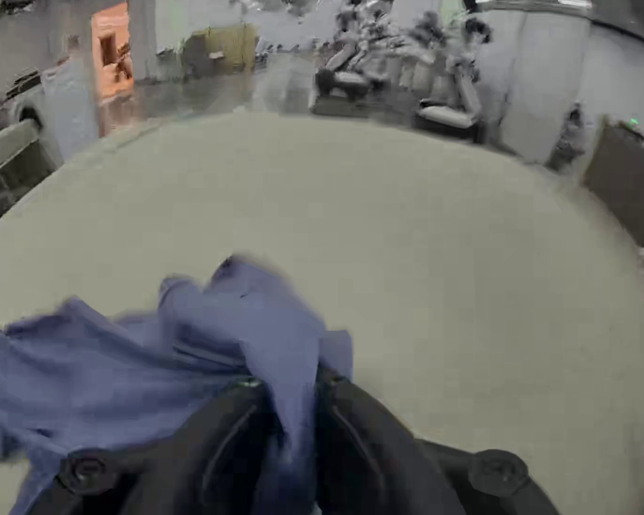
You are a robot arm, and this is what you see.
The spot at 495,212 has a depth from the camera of 0.46 metres.
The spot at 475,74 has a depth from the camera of 1.80 metres.
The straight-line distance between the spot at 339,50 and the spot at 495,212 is 3.46 metres.
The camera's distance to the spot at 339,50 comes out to 2.77 metres.
